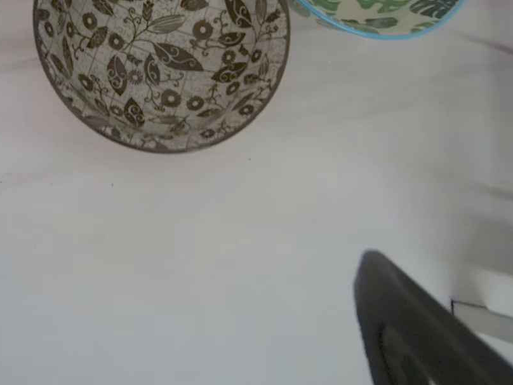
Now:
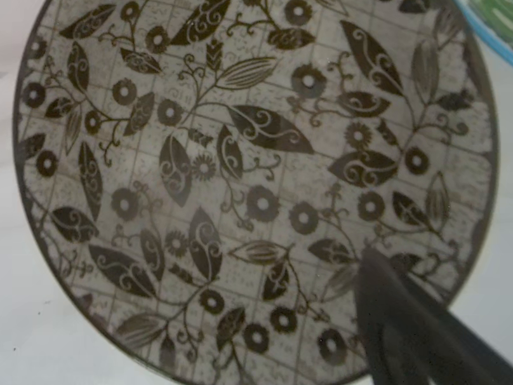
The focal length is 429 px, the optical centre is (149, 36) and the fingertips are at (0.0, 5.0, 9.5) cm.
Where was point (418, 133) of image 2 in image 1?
[257, 41]
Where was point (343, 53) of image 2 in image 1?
[222, 11]
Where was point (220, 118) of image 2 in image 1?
[148, 49]
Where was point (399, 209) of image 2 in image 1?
[246, 81]
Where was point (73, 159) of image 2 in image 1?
[59, 47]
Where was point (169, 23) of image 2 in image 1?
out of view
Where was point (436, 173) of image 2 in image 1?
[264, 56]
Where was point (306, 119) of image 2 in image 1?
[200, 52]
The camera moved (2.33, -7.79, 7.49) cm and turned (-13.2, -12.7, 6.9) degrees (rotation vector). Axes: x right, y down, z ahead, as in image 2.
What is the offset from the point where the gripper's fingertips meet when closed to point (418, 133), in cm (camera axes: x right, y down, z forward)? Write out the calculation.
In image 1: (257, 41)
Lens distortion: small
With the camera's turn undone = (257, 41) rotated by (13.2, 12.7, -6.9) degrees = (365, -85)
Parallax in y = -85 - 133 = -218 px
Pixels from centre = -85 - 36 = -121 px
Depth = (focal length × move down - pixels from centre × move ahead) / parallax = (429 × (-7.79) - (-121) × 7.49) / (-218) = (-3341.91 - (-906.29)) / (-218) = -2435.62 / (-218) = 11.2 cm
Right of the camera = (x - centre x) × depth / focal length = (418 - 149) × 11.2 / 429 = 7.0 cm
Down from the camera = (y - centre y) × depth / focal length = (133 - 36) × 11.2 / 429 = 2.5 cm
From the fingertips = (right, down, depth) - fingertips = (7.0, 2.5, 11.2) - (0.0, 5.0, 9.5) = (7.0, -2.5, 1.7) cm
Between the fingers? no
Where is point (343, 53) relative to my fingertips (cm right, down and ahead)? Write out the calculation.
In image 1: (222, 11)
Lens distortion: small
With the camera's turn undone = (222, 11) rotated by (13.2, 12.7, -6.9) degrees = (321, -113)
Parallax in y = -113 - 53 = -166 px
Pixels from centre = -113 - 36 = -149 px
Depth = (focal length × move down - pixels from centre × move ahead) / parallax = (429 × (-7.79) - (-149) × 7.49) / (-166) = (-3341.91 - (-1116.01)) / (-166) = -2225.9 / (-166) = 13.4 cm
Right of the camera = (x - centre x) × depth / focal length = (343 - 149) × 13.4 / 429 = 6.1 cm
Down from the camera = (y - centre y) × depth / focal length = (53 - 36) × 13.4 / 429 = 0.5 cm
From the fingertips = (right, down, depth) - fingertips = (6.1, 0.5, 13.4) - (0.0, 5.0, 9.5) = (6.1, -4.5, 3.9) cm
Between the fingers? no
